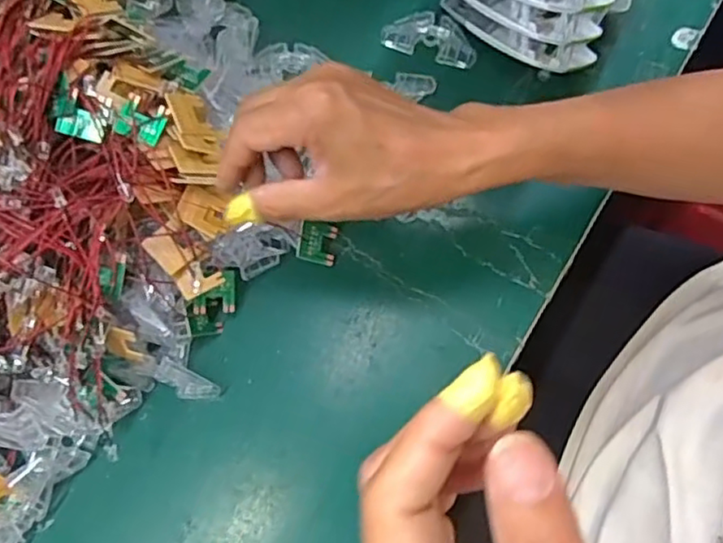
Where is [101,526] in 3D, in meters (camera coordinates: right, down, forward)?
(-0.152, 0.149, 0.358)

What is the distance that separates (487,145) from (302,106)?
9.1cm

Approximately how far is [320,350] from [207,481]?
102 millimetres

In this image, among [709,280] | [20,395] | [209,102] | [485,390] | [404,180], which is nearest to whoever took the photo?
[485,390]

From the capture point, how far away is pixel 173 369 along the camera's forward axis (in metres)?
0.365

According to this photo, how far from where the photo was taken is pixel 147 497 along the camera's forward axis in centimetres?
36.2

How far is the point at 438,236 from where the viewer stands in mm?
409

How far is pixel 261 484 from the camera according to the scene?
0.363 metres

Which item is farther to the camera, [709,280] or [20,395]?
[709,280]

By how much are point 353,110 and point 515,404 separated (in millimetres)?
174

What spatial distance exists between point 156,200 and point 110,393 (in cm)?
11.1

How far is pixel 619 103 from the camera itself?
13.12 inches

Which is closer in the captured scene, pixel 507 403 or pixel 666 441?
pixel 507 403

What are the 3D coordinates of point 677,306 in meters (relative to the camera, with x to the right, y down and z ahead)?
(0.242, 0.028, 0.486)

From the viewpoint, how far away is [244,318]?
392 mm

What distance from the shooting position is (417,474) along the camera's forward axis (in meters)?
0.153

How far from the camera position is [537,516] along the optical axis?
14.7 centimetres

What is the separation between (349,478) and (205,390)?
0.326ft

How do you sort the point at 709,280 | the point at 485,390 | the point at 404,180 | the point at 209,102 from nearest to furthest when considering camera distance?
the point at 485,390 → the point at 404,180 → the point at 209,102 → the point at 709,280

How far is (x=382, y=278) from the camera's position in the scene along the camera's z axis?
1.318 ft

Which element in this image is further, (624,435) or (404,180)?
(624,435)

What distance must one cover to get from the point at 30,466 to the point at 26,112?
0.191m

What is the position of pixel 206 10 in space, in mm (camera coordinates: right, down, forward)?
(-105, -175, 446)
